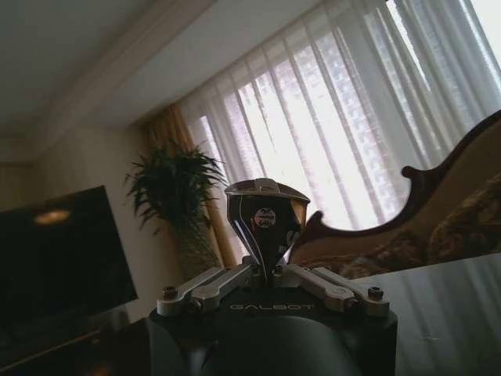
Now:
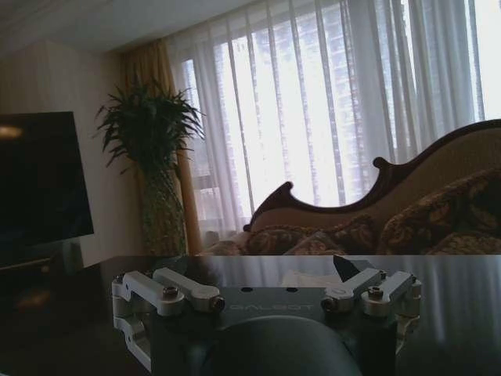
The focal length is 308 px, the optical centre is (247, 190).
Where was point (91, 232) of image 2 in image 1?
[135, 297]
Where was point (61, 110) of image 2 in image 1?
[94, 186]
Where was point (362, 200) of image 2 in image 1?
[399, 216]
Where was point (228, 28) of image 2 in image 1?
[232, 80]
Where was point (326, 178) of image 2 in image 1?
[359, 200]
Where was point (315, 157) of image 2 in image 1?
[342, 182]
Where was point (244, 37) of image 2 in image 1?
[249, 84]
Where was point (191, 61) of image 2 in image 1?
[204, 117]
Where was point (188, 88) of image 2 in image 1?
[204, 141]
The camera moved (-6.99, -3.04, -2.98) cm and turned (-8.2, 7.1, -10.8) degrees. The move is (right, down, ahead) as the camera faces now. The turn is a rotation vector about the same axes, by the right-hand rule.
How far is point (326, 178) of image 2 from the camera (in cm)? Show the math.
Match in image 1: (359, 200)
Lens distortion: small
With the camera's turn undone = (359, 200) rotated by (8.2, -7.1, 10.8) degrees = (318, 173)
Shift in x = 318 - 326 = -8 px, too small to triangulate
Depth by eye: about 237.0 cm
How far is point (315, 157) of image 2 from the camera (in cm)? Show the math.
Match in image 1: (342, 182)
Lens distortion: small
With the camera's turn undone = (342, 182) rotated by (8.2, -7.1, 10.8) degrees = (306, 153)
Shift in x = 306 - 315 = -9 px, too small to triangulate
Depth by eye: about 239.1 cm
